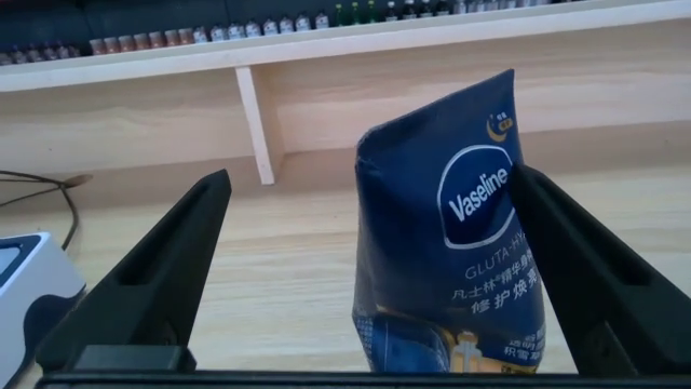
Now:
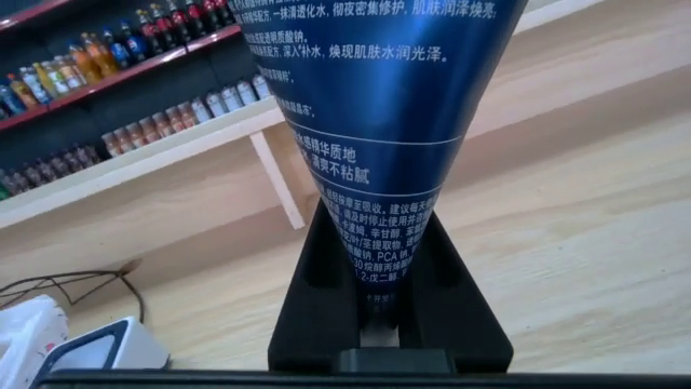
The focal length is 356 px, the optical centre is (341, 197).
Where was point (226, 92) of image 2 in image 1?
[233, 29]
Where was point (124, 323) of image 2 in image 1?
[36, 238]
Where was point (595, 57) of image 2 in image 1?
[624, 86]
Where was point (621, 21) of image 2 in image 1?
[663, 53]
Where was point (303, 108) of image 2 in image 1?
on the gripper
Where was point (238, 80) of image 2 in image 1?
[248, 20]
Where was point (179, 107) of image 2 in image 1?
[180, 32]
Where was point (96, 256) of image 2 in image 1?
[42, 161]
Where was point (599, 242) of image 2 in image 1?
hidden
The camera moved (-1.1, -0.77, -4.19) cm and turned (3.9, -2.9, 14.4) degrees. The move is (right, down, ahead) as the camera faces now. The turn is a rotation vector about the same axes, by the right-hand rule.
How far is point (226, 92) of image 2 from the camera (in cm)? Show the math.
Match in image 1: (233, 29)
Lens distortion: small
Without the rotation = (233, 29) rotated by (-3.9, 2.9, -14.4) degrees = (221, 88)
Disparity in x = 221 - 226 = -5 px, too small to triangulate
Estimated depth ≈ 172.6 cm
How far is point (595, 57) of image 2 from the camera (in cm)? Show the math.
Match in image 1: (624, 86)
Lens distortion: small
Without the rotation = (624, 86) rotated by (-3.9, 2.9, -14.4) degrees = (612, 38)
Disparity in y = 38 - 57 = -19 px
Pixels from centre = 38 - 197 = -159 px
Depth = (focal length × move down - pixels from centre × move ahead) / disparity = (356 × (-0.77) - (-159) × (-4.19)) / (-19) = (-274.12 - 666.21) / (-19) = -940.33 / (-19) = 49.5 cm
